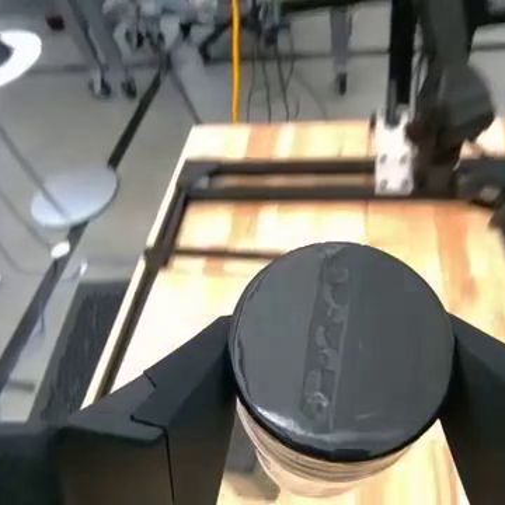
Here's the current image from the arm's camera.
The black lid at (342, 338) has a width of 4.2 centimeters.
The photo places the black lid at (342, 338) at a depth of 8.8 centimeters.
